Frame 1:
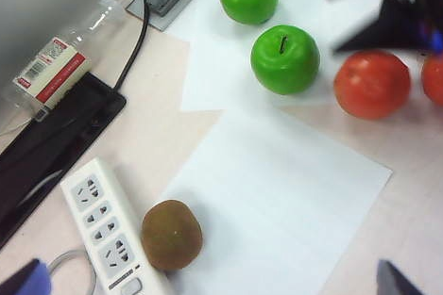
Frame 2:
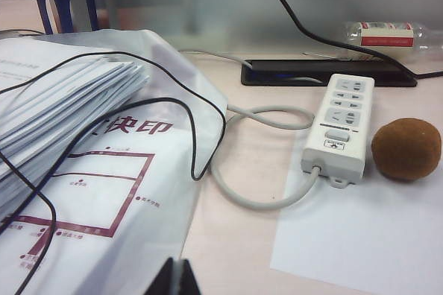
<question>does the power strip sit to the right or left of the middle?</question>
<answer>right</answer>
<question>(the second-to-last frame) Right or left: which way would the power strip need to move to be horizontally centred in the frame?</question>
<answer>right</answer>
